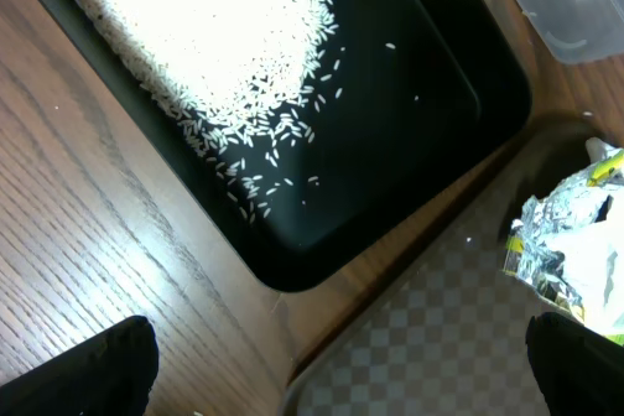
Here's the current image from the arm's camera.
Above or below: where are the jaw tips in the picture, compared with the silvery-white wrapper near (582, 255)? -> below
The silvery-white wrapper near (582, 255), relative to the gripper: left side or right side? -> right
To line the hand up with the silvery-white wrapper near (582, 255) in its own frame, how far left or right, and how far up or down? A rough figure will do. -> 15 cm to the right, 7 cm down
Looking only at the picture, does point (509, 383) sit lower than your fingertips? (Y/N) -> Y
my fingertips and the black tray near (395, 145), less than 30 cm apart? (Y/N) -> Y
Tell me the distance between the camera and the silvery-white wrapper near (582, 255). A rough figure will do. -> 25 cm
